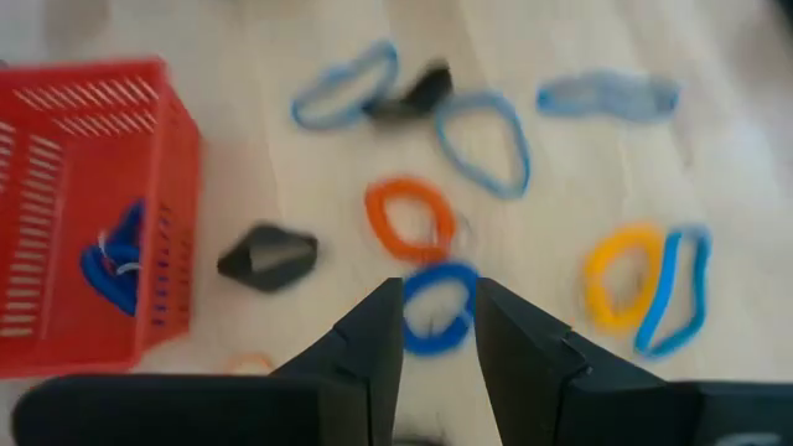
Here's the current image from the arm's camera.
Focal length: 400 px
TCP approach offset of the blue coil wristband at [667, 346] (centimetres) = 7.5
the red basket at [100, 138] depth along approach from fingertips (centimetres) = 16.0
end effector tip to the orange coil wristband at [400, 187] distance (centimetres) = 13.1
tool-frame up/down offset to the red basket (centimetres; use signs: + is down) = -2.2
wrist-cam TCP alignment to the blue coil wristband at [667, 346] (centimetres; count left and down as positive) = -12.7, 7.2
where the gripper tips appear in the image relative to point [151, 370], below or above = above
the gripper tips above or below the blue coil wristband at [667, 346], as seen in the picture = above
